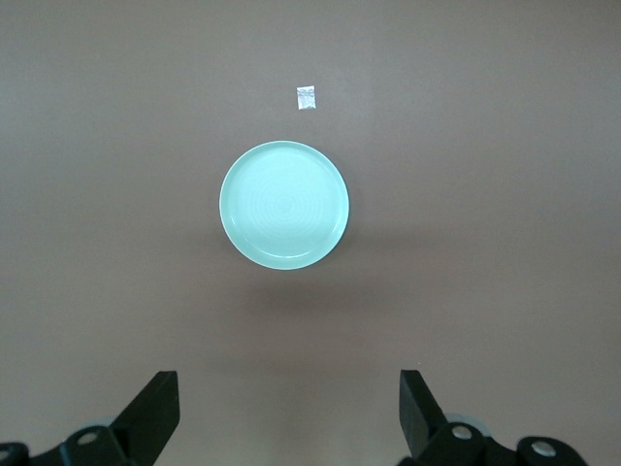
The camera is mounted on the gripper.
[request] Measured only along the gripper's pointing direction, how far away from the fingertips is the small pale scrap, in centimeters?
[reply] 37.1 centimetres along the approach axis.
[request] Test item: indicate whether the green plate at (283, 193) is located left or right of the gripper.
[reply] Easy: left.
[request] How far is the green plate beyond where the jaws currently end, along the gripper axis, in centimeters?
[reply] Close to 38.6 centimetres.
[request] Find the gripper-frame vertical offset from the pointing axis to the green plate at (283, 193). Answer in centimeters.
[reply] It's 9.1 centimetres up.
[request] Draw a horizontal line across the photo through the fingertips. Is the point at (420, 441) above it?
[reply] No.
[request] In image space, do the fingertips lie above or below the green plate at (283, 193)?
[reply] In the image, the fingertips are below the green plate at (283, 193).
